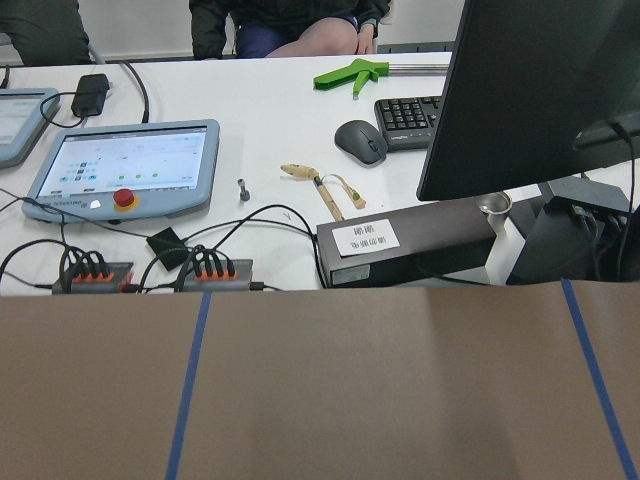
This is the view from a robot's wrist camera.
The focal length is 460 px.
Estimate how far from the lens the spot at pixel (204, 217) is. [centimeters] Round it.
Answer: approximately 73 centimeters
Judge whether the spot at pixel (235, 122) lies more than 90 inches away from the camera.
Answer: no
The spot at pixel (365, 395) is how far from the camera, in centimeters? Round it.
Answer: approximately 44 centimeters
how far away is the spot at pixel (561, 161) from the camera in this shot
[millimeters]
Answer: approximately 548 millimeters
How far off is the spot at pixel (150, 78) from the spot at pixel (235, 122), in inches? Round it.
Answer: approximately 10 inches
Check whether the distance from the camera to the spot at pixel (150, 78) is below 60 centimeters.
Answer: no
